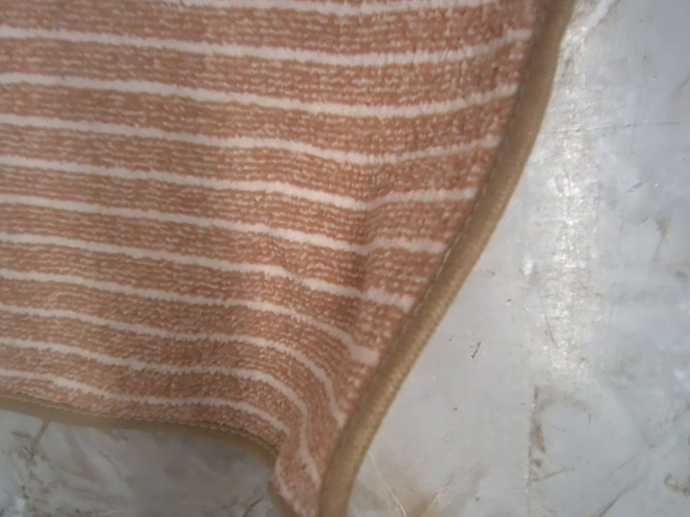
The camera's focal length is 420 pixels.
Which is the more faraway one, the point at (166, 349) or the point at (574, 107)? Answer in JSON. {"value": "point at (166, 349)"}
What's the distance from my viewpoint to the point at (638, 16)? I need it in centimetres. Answer in JSON. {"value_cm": 12.9}
depth from camera for the point at (363, 47)
I need it in centimetres. Answer in JSON. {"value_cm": 13.4}
Depth to the point at (53, 504), please. I need it in centimetres. Answer in JSON. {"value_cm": 17.3}
dist the point at (166, 349) to the point at (574, 107)? I need it in centimetres. Answer in JSON. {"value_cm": 15.7}
